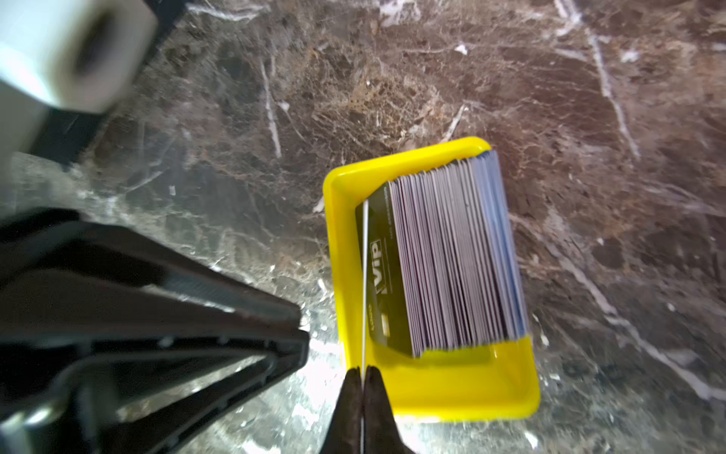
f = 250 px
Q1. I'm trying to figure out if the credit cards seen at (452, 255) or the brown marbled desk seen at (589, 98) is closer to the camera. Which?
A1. credit cards

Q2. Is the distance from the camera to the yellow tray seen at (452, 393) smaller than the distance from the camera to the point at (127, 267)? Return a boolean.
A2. False

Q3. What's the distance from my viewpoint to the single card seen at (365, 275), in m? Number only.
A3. 0.163

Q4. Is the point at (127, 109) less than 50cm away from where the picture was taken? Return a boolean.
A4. True

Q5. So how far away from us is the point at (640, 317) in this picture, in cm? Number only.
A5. 14.5

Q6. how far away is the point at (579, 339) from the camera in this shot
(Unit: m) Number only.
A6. 0.151

